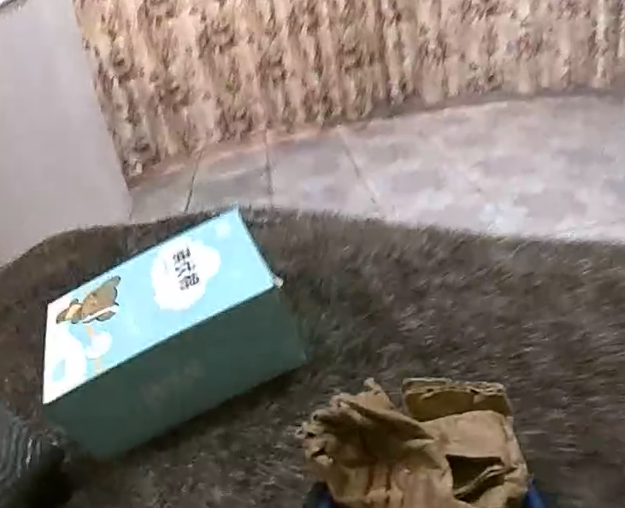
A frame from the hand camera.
<question>i need the depth for the point at 568,117</question>
<answer>Around 2.00 metres</answer>
<question>depth from camera for the point at 236,131</question>
<answer>Around 2.21 metres</answer>
<question>The point at 344,286: less than 0.6 metres from camera? Return a boolean.</question>
<answer>True</answer>
